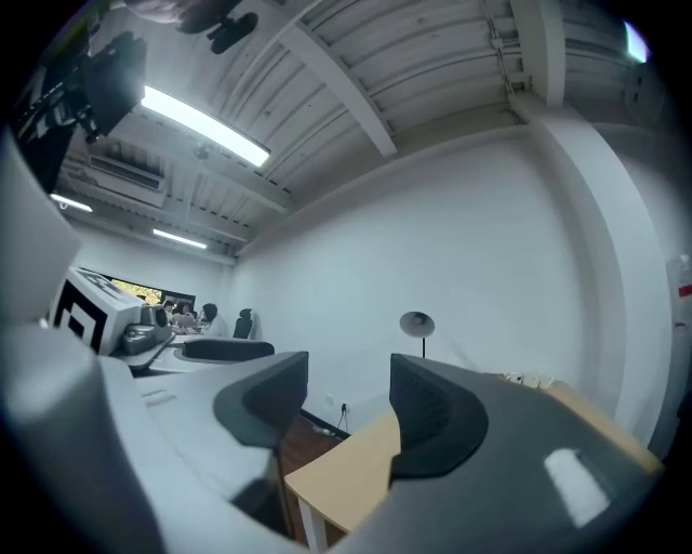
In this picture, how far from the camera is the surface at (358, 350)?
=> 1.27 m
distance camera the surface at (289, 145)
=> 1.57 m
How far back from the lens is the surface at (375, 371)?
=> 1.14 m
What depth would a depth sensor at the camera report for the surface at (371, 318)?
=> 1.27 m
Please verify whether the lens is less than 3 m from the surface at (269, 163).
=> yes
